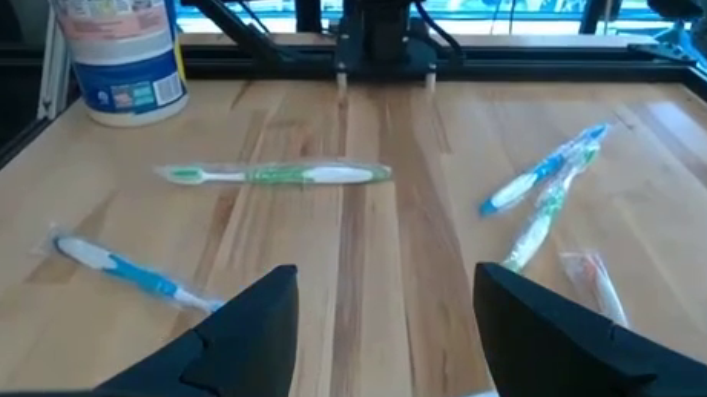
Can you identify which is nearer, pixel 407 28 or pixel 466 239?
pixel 466 239

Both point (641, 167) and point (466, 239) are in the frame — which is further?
point (641, 167)

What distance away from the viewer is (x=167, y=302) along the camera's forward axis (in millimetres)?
315

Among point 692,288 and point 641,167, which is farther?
point 641,167

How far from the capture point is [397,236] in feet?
1.215

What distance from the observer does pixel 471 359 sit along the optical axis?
0.283 m

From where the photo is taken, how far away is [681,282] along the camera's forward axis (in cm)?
33.1

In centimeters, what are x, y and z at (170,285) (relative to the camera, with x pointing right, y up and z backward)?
(-11.8, -5.7, -31.8)

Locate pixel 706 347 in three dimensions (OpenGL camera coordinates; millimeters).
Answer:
(206, -87, -289)

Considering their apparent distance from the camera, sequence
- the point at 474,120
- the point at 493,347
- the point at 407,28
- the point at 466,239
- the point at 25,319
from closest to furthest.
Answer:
1. the point at 493,347
2. the point at 25,319
3. the point at 466,239
4. the point at 474,120
5. the point at 407,28

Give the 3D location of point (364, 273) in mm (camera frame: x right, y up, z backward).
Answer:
(7, -51, -339)

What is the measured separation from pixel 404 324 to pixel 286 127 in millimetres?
272

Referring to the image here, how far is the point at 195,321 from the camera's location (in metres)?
0.304

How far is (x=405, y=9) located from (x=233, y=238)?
35.2cm

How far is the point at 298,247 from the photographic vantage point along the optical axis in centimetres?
36.0

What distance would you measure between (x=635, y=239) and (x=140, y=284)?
352 mm

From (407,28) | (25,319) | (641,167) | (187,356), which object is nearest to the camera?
(187,356)

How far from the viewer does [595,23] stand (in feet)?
7.359

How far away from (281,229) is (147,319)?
0.375 ft

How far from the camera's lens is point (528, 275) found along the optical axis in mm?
338

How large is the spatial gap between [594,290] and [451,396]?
130 mm

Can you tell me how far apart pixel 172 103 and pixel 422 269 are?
0.329 m

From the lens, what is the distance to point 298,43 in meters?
0.687
